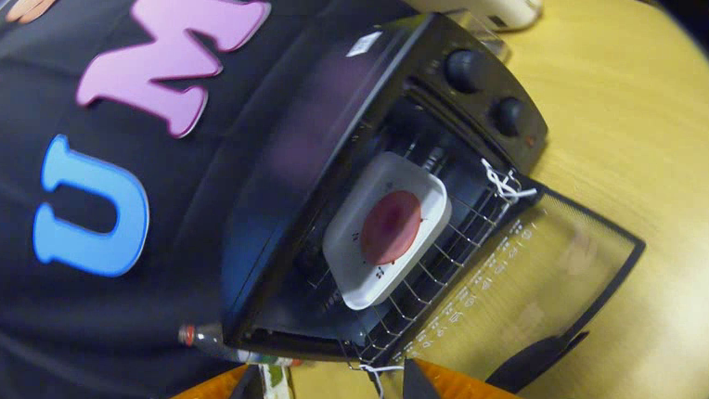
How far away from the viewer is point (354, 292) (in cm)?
25.1

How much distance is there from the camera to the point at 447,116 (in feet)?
0.65

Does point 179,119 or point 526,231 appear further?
point 179,119

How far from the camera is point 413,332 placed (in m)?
0.28

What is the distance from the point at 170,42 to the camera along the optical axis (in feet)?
1.35

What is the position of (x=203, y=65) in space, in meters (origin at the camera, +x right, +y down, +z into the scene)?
(-0.262, -0.294, 0.457)

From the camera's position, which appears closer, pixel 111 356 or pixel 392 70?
pixel 392 70

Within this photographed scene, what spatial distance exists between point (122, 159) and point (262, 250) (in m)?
0.48

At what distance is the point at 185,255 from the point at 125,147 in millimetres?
296

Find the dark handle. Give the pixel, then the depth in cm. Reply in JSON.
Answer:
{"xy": [531, 360], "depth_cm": 18.0}

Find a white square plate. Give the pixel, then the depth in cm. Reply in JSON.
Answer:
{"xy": [368, 258], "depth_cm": 25.9}

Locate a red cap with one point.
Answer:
(188,334)

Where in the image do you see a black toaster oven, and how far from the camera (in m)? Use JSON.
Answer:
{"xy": [322, 128], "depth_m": 0.209}

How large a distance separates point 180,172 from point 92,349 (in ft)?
1.96

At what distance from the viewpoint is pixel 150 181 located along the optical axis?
1.628ft

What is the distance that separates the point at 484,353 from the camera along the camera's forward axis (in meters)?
0.21

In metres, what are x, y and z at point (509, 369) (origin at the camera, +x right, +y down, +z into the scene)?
(0.133, 0.152, 0.189)

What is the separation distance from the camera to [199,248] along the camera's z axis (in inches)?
22.84

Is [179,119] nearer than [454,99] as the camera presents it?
No

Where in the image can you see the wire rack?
(443,267)

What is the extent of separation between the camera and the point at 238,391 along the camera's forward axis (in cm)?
9.6

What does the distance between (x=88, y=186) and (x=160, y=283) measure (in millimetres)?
304
